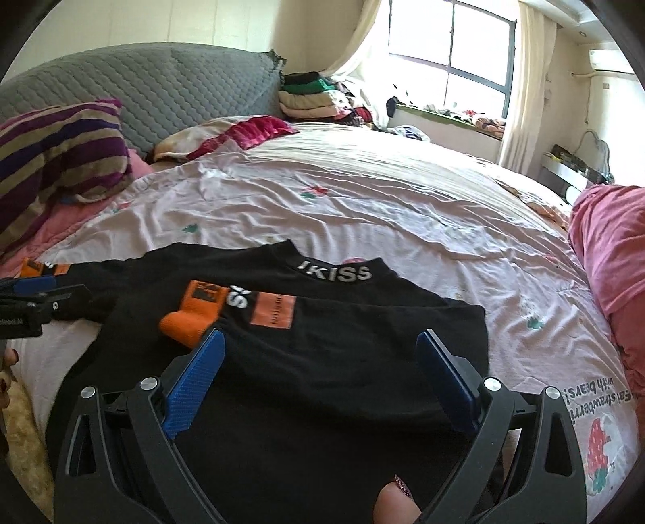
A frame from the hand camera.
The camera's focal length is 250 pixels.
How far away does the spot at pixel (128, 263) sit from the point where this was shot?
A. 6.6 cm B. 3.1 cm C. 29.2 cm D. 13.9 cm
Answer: C.
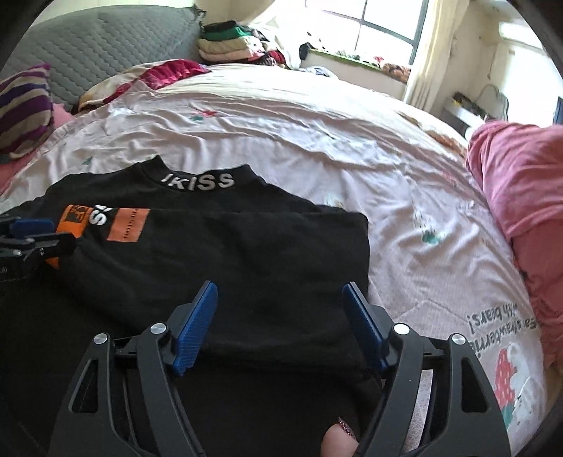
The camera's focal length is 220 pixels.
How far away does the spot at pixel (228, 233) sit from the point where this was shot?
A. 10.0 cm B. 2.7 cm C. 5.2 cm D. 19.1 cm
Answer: D.
